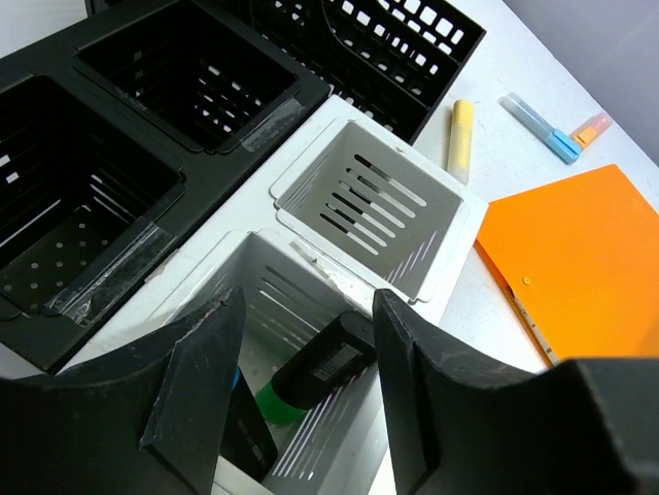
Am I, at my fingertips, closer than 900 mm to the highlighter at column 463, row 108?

Yes

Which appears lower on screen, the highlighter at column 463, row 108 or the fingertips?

The fingertips

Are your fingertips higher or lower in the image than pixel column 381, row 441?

Higher

